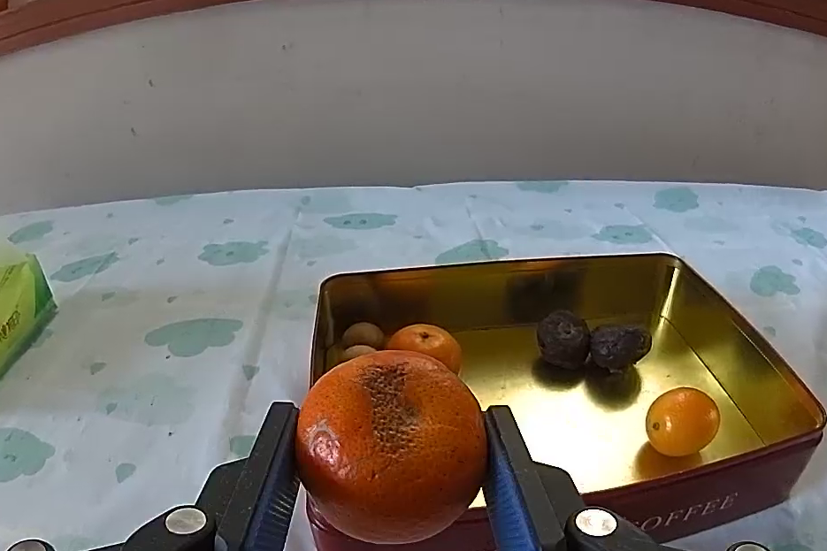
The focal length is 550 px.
How wide does the hand have to open to take the large orange at column 393, row 450?
A: 4mm
B: 38mm
C: 18mm
D: 8mm
B
Which has the larger depth value, the large orange at column 393, row 450 or the wrinkled dark fruit at column 564, row 339?
A: the large orange
B: the wrinkled dark fruit
B
